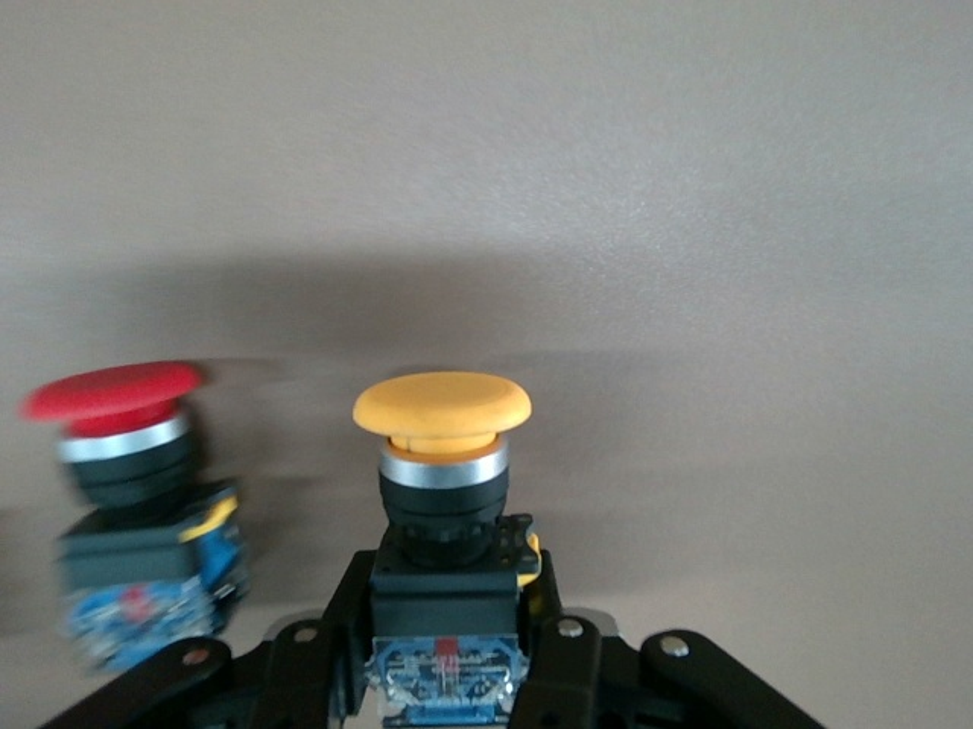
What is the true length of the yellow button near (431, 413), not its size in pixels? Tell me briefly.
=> 4.0 centimetres.
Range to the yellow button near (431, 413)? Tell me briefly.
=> The depth is 12.9 centimetres.
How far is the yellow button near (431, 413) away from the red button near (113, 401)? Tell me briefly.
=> Just about 8.5 centimetres.
